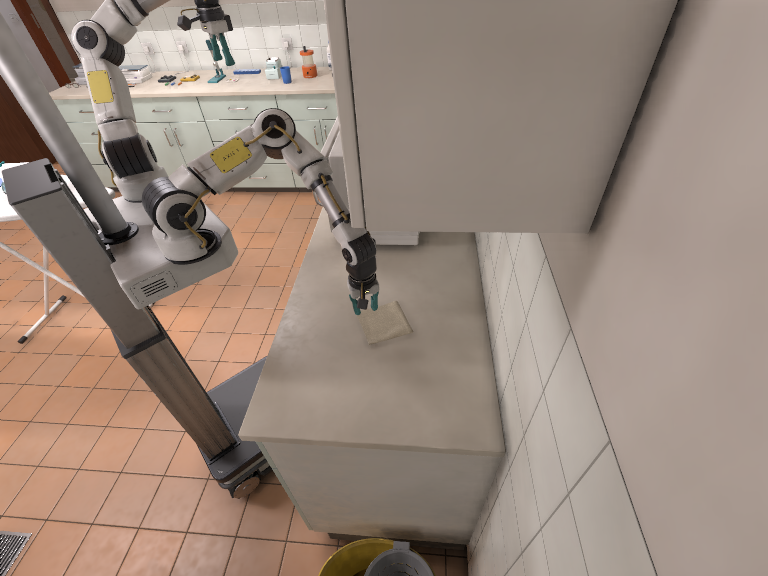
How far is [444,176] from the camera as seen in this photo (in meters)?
0.415

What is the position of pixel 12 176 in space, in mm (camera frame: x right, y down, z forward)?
(-773, -232, 804)

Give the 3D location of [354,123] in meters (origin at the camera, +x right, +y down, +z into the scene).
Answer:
(-0.030, -0.165, 0.386)

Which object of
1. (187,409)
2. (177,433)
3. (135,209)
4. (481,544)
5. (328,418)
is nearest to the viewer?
(328,418)

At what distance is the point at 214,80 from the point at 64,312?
195.8cm

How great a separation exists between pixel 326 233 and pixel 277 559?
122.2cm

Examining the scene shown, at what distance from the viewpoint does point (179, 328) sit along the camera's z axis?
7.523 feet

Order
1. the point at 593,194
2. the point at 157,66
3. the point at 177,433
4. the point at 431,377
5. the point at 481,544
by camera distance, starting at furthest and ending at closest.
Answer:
the point at 157,66 → the point at 177,433 → the point at 481,544 → the point at 431,377 → the point at 593,194

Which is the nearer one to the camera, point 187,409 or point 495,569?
point 495,569

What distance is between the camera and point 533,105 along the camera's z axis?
1.177 ft

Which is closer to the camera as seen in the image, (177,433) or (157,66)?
(177,433)

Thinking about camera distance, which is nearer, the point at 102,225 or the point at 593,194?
the point at 593,194

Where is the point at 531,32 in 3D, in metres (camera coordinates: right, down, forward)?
(0.122, -0.212, 0.320)

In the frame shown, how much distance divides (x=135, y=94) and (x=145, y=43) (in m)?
0.643

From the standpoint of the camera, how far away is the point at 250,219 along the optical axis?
3124mm

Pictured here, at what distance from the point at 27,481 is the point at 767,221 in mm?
2457

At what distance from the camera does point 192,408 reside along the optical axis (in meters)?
1.266

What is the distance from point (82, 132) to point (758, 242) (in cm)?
412.4

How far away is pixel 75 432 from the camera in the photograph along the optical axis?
1837mm

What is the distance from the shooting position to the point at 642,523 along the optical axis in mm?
335

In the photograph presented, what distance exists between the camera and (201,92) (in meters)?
2.811

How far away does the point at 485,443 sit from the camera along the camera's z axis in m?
0.841

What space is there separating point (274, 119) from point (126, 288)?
480mm
